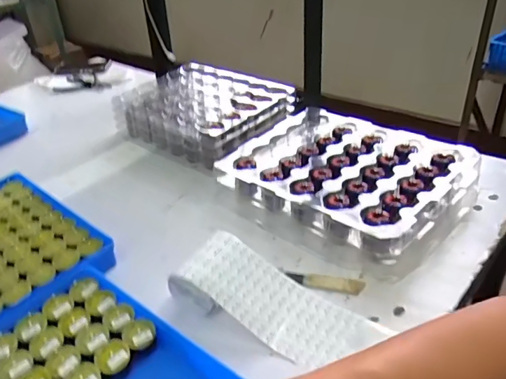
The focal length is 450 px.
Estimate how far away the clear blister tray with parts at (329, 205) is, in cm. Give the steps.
Endpoints: (213, 164), (456, 225)
Actual size ≈ 37.5 cm
Size in the image = √((456 − 213)² + (225 − 164)²) = 251 px
Depth = focal length × actual size ÷ size in the image = 450 × 37.5 ÷ 251 = 67.2 cm
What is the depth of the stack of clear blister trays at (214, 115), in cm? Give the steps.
Endpoints: (117, 95), (267, 130)
Actual size ≈ 31.6 cm
Size in the image = √((267 − 117)² + (130 − 95)²) = 154 px
Depth = focal length × actual size ÷ size in the image = 450 × 31.6 ÷ 154 = 92.3 cm
